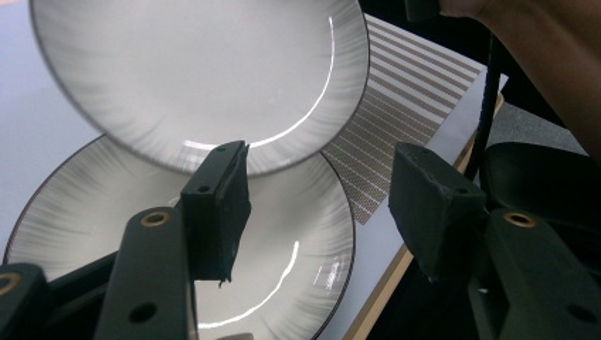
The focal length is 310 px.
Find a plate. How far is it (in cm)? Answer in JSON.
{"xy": [193, 75], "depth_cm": 19.2}
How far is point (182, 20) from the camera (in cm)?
19.2
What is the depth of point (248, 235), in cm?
20.1
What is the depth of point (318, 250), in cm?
19.0
